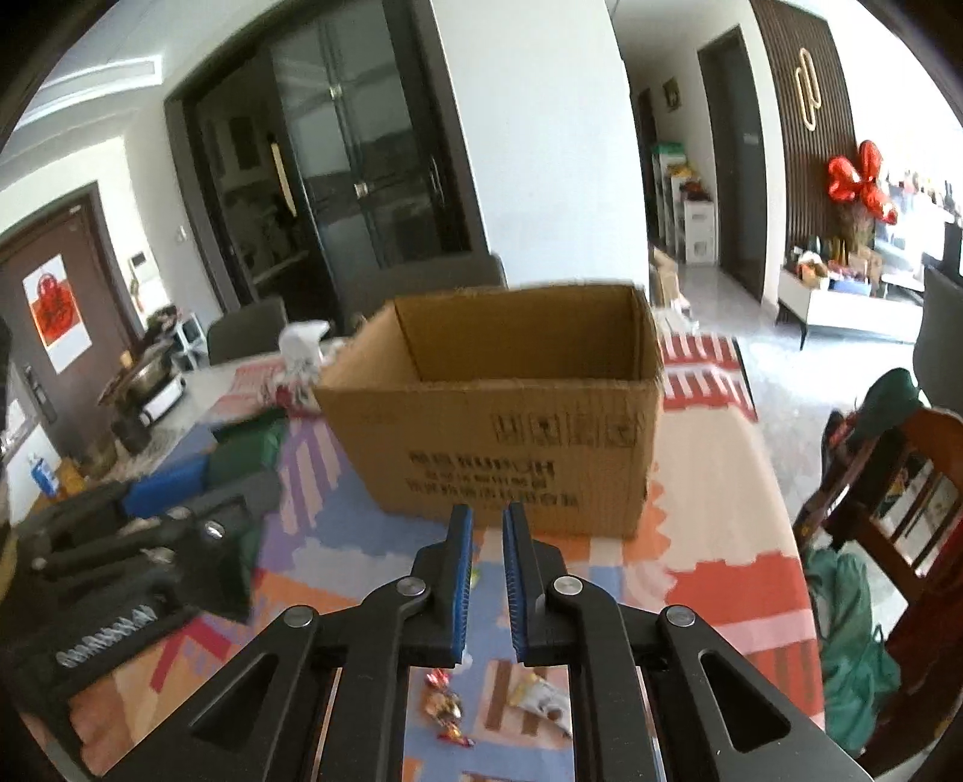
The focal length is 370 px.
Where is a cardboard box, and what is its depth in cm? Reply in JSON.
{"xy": [486, 400], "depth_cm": 20.5}
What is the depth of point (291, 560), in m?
0.307
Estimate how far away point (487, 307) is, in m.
0.326
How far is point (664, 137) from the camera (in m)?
3.050
